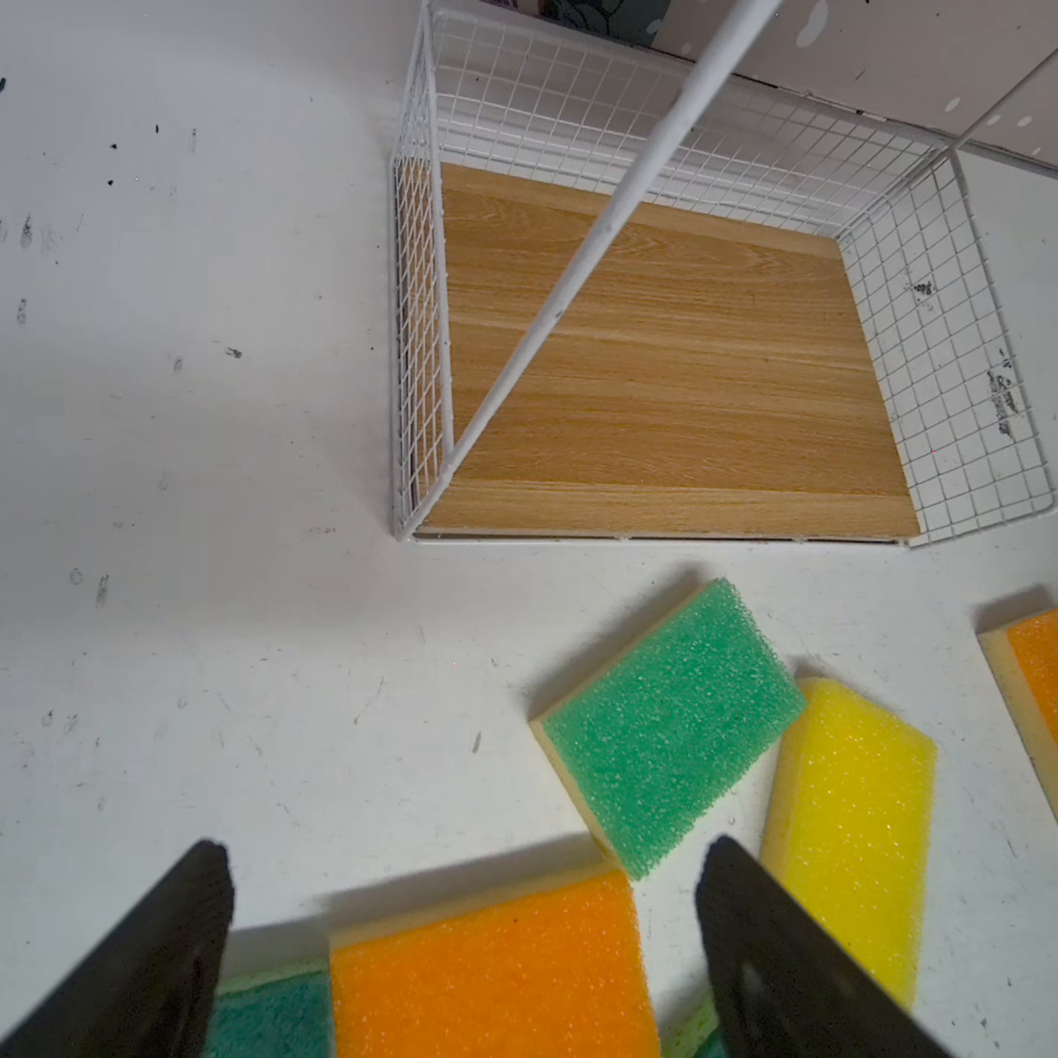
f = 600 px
(1) To approach the yellow foam sponge located at x=853, y=777, should a gripper at the image's centre head left or right in the picture?
Solution: right
(2) If the photo were rotated 180 degrees, would the yellow foam sponge located at x=853, y=777 be to the right or left of the light green foam sponge located at x=652, y=741?
Solution: left
